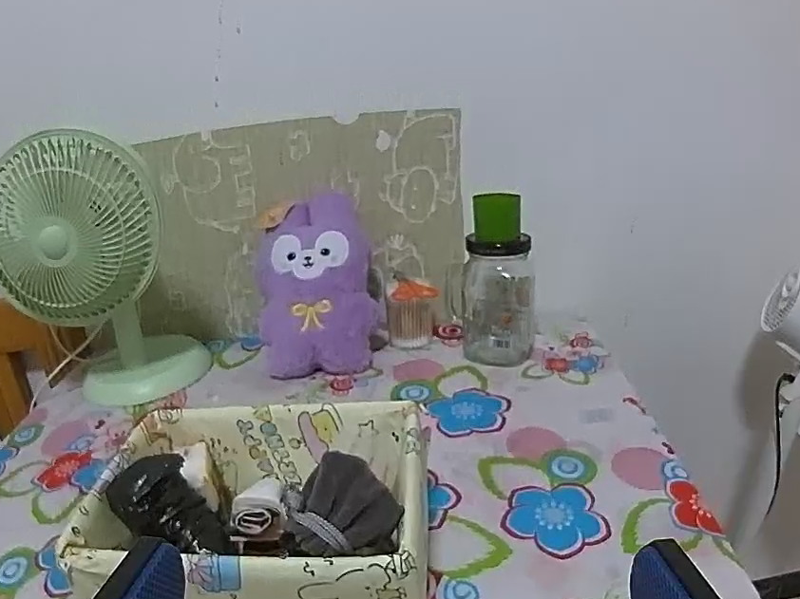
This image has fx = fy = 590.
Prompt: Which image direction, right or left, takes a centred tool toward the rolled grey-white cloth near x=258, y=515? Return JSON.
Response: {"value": "left"}

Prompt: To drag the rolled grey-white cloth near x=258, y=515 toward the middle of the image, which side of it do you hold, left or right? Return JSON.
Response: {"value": "right"}

